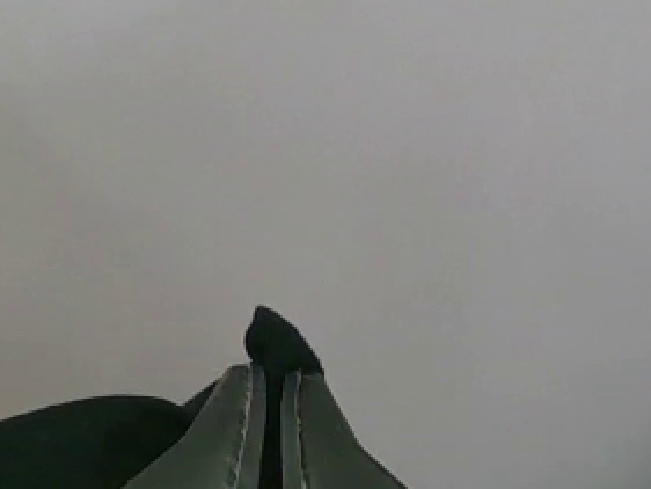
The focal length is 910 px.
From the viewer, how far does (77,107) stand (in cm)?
57.5

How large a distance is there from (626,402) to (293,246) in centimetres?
25.7

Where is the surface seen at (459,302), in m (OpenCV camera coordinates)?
(0.089, 0.039, 0.611)

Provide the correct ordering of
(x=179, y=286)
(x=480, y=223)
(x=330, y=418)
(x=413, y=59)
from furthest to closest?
(x=179, y=286) → (x=480, y=223) → (x=413, y=59) → (x=330, y=418)

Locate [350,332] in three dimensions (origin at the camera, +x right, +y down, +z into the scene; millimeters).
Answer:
(17, 62, 635)

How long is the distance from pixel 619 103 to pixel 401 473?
32.7cm

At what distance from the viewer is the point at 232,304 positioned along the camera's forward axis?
2.088 feet

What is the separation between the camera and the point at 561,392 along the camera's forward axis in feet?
2.093

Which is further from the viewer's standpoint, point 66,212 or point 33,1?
point 66,212

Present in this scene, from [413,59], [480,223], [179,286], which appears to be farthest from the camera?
[179,286]

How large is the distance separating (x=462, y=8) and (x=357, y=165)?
0.115m

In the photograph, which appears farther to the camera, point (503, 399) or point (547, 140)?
point (503, 399)

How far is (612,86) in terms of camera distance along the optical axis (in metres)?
0.524

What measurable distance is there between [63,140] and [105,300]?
12.4 centimetres

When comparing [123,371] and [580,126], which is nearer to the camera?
[580,126]

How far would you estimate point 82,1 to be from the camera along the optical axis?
0.539m

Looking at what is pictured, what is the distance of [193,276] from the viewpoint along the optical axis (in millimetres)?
629

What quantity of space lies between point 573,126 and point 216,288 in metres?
0.259

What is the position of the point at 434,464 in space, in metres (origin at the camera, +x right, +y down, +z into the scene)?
(0.082, 0.168, 0.688)

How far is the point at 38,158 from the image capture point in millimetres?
598

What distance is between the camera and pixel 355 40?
1.738ft

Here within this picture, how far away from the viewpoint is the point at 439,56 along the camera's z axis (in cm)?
52.8

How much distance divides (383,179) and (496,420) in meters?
0.208
